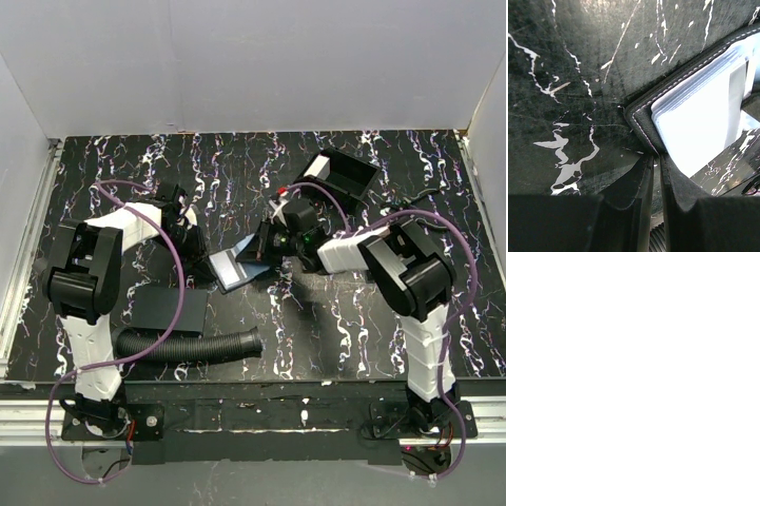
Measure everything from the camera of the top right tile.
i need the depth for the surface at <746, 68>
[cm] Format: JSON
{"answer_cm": 11.2}
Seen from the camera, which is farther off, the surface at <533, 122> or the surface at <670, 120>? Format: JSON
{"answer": "surface at <670, 120>"}
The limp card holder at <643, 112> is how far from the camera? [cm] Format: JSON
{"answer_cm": 10.8}
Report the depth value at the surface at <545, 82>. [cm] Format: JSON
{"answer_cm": 7.9}
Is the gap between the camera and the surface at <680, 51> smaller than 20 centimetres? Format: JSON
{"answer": true}
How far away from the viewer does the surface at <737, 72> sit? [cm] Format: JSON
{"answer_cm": 11.0}
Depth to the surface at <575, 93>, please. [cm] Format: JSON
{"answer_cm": 8.8}
